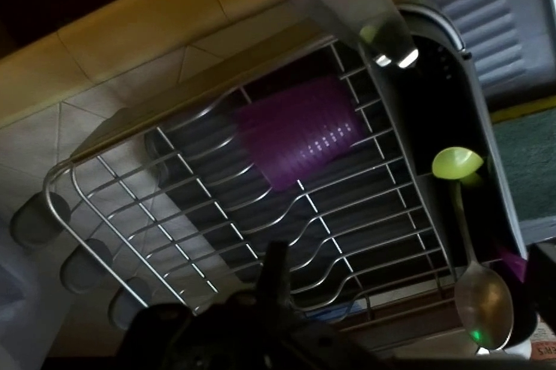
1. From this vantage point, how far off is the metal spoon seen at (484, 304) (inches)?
about 13.2 inches
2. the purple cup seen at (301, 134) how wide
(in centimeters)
about 8.7 centimeters
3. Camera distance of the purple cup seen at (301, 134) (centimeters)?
about 33.2 centimeters
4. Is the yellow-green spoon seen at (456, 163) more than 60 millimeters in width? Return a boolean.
false
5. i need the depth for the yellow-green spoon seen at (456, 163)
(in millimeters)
about 291 millimeters
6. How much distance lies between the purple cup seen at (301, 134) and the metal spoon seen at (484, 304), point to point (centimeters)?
about 19.0 centimeters
